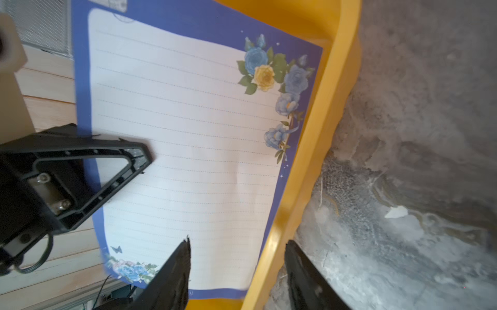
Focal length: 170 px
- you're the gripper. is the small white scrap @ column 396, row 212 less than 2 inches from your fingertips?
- no
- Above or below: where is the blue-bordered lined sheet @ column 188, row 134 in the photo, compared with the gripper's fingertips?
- above
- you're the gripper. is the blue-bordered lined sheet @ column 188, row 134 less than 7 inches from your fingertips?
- yes
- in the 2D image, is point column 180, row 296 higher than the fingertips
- no
